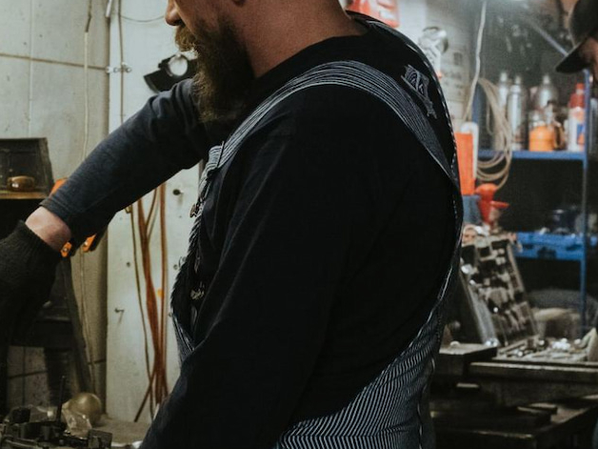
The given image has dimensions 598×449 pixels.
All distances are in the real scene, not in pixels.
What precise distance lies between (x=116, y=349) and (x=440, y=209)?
3.03m

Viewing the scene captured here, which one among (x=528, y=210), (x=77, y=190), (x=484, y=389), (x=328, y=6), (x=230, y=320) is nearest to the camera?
(x=230, y=320)

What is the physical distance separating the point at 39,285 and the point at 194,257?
0.55m

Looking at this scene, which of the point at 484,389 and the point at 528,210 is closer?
the point at 484,389

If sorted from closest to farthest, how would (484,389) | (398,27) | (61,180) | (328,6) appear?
(328,6) → (484,389) → (61,180) → (398,27)

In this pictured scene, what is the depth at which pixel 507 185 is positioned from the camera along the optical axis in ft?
18.3

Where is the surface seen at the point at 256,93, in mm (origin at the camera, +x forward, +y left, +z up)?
(1461, 49, 150)

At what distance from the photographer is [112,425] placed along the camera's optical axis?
11.4 feet

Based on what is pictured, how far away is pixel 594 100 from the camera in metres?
5.52

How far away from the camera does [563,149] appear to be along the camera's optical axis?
5483 millimetres

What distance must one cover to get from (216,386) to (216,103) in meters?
0.46

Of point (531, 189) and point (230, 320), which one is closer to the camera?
point (230, 320)

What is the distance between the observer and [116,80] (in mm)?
4226

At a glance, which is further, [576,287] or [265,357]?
[576,287]

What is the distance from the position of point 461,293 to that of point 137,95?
4.09 feet

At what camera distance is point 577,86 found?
553cm

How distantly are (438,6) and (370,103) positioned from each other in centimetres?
384

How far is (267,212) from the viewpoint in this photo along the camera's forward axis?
4.10 ft

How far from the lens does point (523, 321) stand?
472 cm

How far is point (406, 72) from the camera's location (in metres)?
1.47

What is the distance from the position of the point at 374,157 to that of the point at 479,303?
305 centimetres

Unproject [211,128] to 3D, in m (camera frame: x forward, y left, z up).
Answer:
(1.92, 0.13, 0.14)

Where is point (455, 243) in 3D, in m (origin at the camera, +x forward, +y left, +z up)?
(1.46, -0.18, -0.02)
